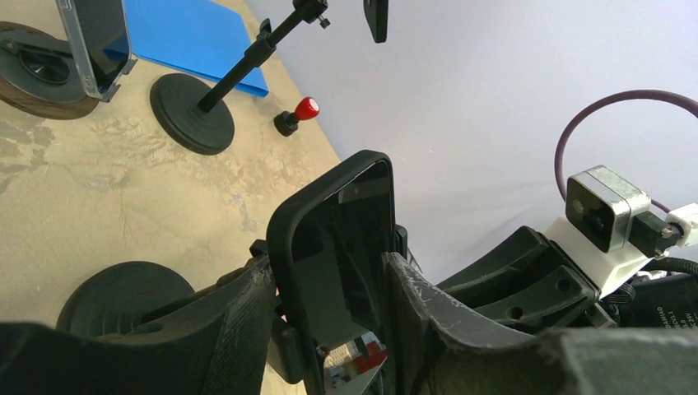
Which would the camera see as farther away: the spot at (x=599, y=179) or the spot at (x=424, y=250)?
The spot at (x=424, y=250)
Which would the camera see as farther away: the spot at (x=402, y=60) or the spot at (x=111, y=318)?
The spot at (x=402, y=60)
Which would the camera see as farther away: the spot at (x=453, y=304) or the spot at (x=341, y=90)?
The spot at (x=341, y=90)
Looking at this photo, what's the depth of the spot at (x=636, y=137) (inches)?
Approx. 24.7 inches
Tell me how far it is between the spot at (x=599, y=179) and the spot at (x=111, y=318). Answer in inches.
Approx. 14.2 inches
